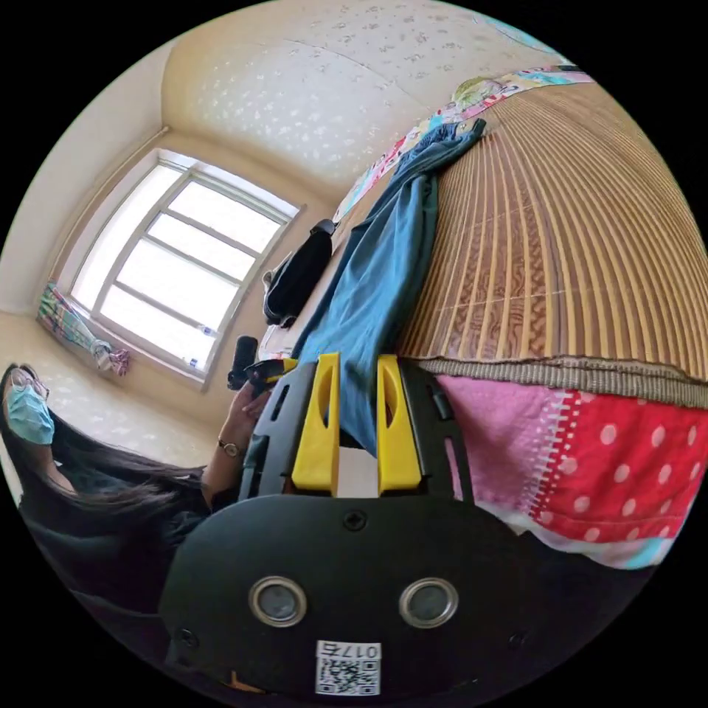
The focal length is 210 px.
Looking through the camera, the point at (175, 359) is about 138.5 centimeters away.
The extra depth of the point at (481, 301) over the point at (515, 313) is 2.5 centimeters.
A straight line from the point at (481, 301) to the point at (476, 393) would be 6.4 centimeters long.
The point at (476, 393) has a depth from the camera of 10.1 centimeters.
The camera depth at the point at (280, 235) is 160.3 centimeters.
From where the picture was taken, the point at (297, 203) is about 163.1 centimeters away.
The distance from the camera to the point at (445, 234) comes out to 18.5 centimeters.
